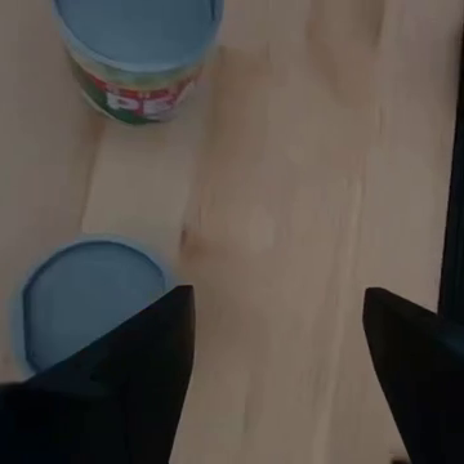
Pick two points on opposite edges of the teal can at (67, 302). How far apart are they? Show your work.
Physical span ~ 5.8 cm
Endpoints: (13, 339), (145, 249)
Apparent span = sqrt((145 - 13)**2 + (339 - 249)**2) = 160 px
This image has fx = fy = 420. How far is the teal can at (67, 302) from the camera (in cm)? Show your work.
Distance = focal length * physical span / apparent span = 420 * 5.8 / 160 = 15.2 cm
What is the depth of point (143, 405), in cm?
6.6
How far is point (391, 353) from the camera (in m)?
0.090
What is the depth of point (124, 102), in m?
0.179
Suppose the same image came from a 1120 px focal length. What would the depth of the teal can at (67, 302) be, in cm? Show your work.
Distance = focal length * physical span / apparent span = 1120 * 5.8 / 160 = 40.6 cm
